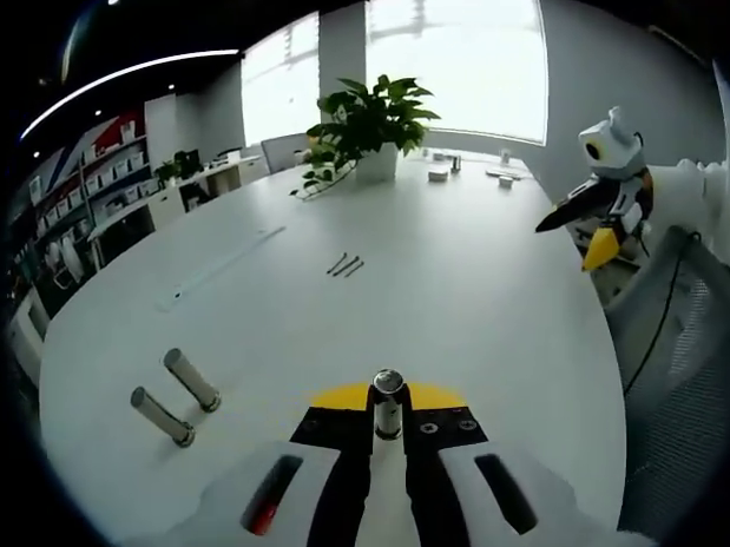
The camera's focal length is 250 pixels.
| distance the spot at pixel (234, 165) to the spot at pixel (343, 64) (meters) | 1.79 |
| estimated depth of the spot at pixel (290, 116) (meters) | 2.77 |
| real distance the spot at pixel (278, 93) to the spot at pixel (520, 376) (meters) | 3.83 |
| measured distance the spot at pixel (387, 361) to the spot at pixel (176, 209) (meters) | 2.82 |
